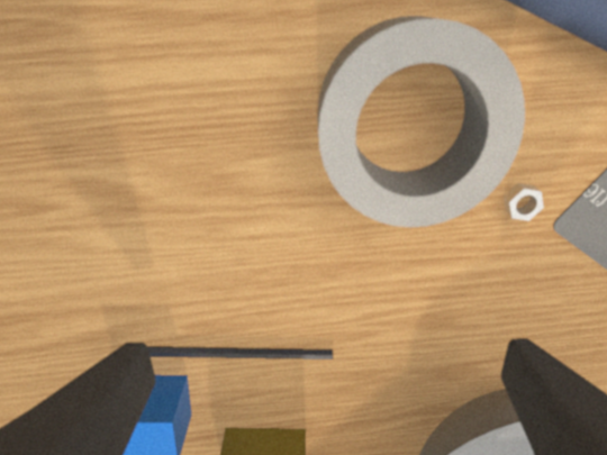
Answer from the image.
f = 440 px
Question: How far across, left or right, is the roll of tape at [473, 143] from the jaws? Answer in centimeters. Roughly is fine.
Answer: right by 4 cm

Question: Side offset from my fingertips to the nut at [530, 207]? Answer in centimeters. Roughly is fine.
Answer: right by 6 cm

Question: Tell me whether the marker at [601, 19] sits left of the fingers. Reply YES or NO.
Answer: NO

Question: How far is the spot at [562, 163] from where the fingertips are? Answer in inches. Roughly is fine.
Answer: 4 in

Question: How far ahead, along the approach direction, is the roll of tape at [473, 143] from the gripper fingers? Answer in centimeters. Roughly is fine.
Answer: 1 cm

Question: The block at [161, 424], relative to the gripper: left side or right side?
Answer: left

